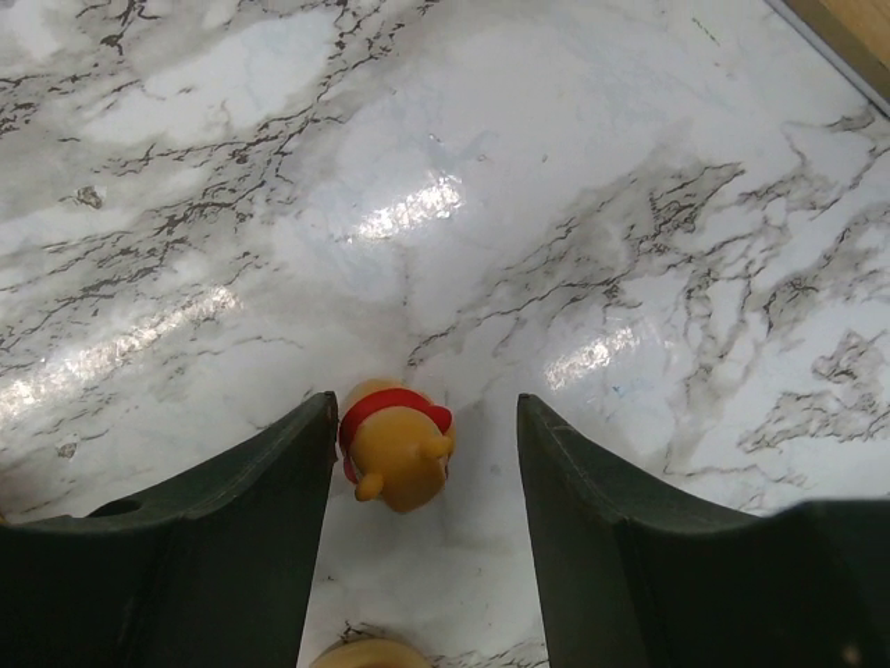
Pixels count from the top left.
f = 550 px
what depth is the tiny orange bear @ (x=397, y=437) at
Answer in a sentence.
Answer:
The range from the camera to the tiny orange bear @ (x=397, y=437) is 0.122 m.
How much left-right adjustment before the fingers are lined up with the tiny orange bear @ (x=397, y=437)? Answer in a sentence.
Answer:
The off-center distance of the tiny orange bear @ (x=397, y=437) from the gripper centerline is 0.005 m to the left.
